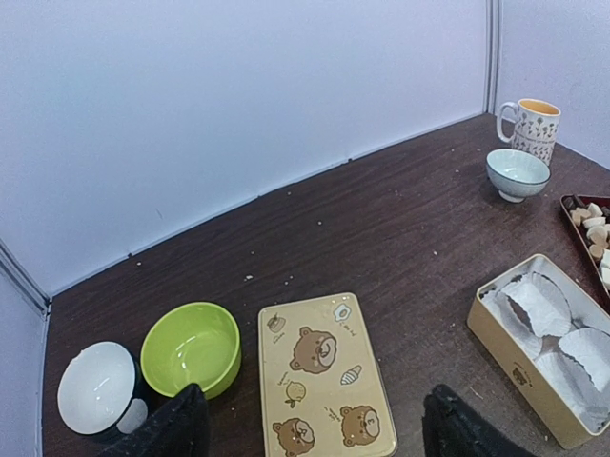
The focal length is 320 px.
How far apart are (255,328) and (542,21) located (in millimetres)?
886

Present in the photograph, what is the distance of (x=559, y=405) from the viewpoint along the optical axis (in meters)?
0.192

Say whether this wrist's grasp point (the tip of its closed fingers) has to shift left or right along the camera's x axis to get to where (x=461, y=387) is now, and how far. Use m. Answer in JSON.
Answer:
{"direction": "right", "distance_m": 0.144}

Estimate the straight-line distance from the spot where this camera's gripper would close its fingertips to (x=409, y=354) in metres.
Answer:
0.246

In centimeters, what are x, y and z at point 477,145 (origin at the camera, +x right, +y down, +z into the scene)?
(35.9, -20.3, 61.8)

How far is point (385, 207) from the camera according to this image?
0.499 metres

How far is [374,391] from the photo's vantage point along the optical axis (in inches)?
10.70

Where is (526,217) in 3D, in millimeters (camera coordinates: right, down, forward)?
(335, -33, 428)

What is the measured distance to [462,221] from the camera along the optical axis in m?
0.445

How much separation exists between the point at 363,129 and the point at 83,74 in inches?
20.74

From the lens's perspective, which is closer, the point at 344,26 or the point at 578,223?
the point at 578,223

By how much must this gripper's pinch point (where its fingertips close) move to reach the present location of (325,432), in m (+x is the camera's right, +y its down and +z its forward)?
(0.010, 0.119, 0.156)

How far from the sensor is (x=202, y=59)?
424 millimetres

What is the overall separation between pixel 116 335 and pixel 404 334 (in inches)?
14.92

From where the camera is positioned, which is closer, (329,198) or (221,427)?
(221,427)

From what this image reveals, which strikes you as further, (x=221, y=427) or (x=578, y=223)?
(x=578, y=223)

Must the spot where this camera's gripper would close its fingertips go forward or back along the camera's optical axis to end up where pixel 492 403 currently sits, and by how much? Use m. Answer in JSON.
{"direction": "forward", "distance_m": 0.155}

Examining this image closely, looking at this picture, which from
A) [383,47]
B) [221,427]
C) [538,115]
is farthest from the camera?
[383,47]

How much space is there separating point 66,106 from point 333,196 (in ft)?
1.515

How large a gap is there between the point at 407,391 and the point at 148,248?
18.53 inches

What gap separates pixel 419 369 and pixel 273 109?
18.13 inches

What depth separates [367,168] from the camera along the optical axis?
0.599 metres

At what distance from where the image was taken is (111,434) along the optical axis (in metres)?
0.222

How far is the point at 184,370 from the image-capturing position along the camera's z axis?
1.042ft

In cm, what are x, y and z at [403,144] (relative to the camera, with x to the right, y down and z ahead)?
(19.7, -20.6, 66.1)

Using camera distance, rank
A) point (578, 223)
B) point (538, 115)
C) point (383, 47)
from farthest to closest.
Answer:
point (383, 47) → point (538, 115) → point (578, 223)

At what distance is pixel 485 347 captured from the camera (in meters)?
0.293
